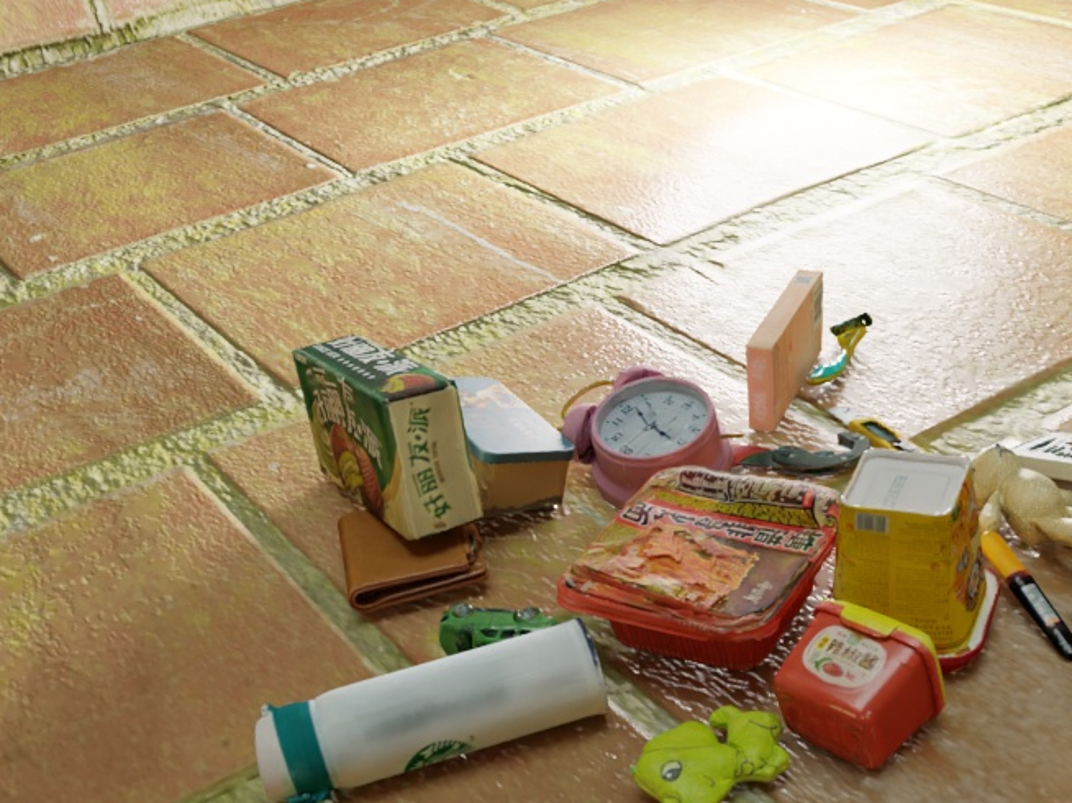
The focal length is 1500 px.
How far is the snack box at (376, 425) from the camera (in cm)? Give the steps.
Edges: (360, 336), (412, 541)
Actual span ≈ 17.0 cm
Span in pixels = sqrt((412 - 360)^2 + (541 - 336)^2) = 211 px
Distance = focal length * actual span / span in pixels = 1500 * 17.0 / 211 = 120.9 cm
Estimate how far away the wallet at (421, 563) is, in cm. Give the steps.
Edges: (343, 566), (485, 566)
Actual span ≈ 11.1 cm
Span in pixels = 485 - 343 = 142 px
Distance = focal length * actual span / span in pixels = 1500 * 11.1 / 142 = 117.3 cm
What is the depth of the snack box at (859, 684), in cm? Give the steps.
Edges: (802, 635), (936, 717)
Actual span ≈ 10.0 cm
Span in pixels = sqrt((936 - 802)^2 + (717 - 635)^2) = 157 px
Distance = focal length * actual span / span in pixels = 1500 * 10.0 / 157 = 95.5 cm
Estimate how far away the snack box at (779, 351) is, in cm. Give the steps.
Edges: (820, 272), (753, 430)
Actual span ≈ 15.3 cm
Span in pixels = sqrt((820 - 753)^2 + (430 - 272)^2) = 172 px
Distance = focal length * actual span / span in pixels = 1500 * 15.3 / 172 = 133.4 cm
